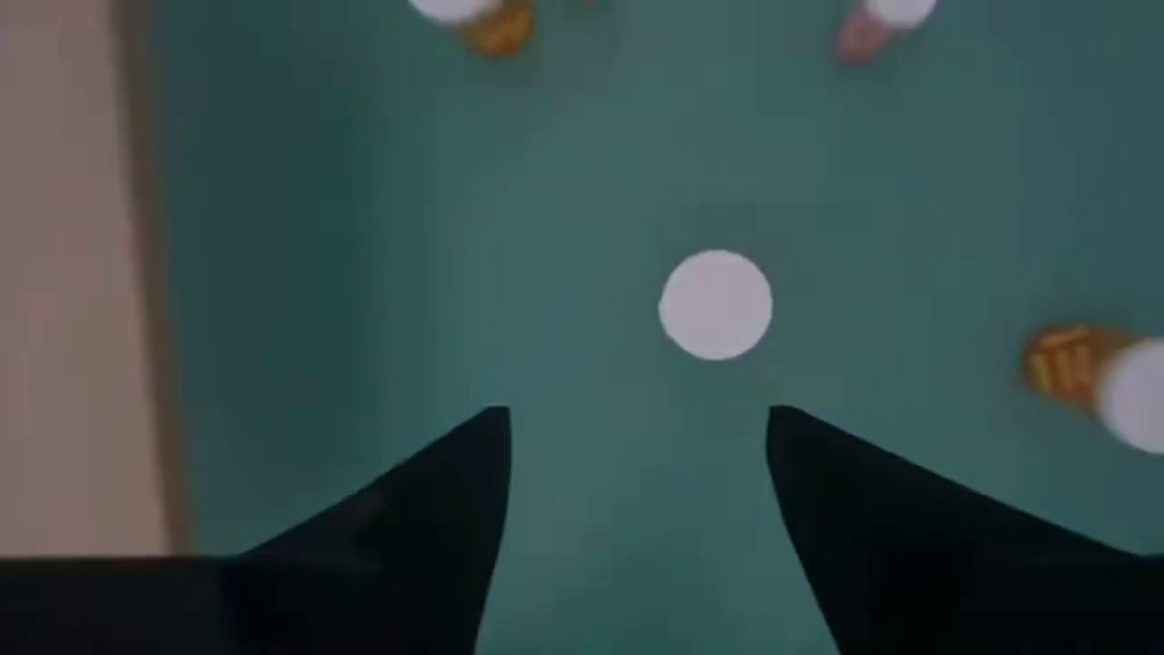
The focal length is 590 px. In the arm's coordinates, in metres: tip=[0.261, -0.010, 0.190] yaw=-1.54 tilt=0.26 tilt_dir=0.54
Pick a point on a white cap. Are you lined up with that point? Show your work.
White cap: pixel (1130, 390)
Going straight down, the gripper lands at: (656, 322)
Offset right in the image ≈ 0.178 m
Offset up in the image ≈ -0.016 m
Image right, in the arm's axes = (cos(yaw), sin(yaw)) = (cos(-1.54), sin(-1.54)) = (0.031, -1.000)
Image up, in the arm's axes = (-sin(yaw), cos(yaw)) = (1.000, 0.031)
Move = offset right × image right + offset up × image up = 0.178 × (0.031, -1.000) + (-0.016) × (1.000, 0.031) = (-0.010, -0.178) m
Target = tip + move = (0.261, -0.010) + (-0.010, -0.178) = (0.251, -0.188) m
Length of the move = √((-0.010)² + (-0.178)²) = 0.178 m
Lined up (within 0.02 m)? 0.178 ≥ 0.02, so no
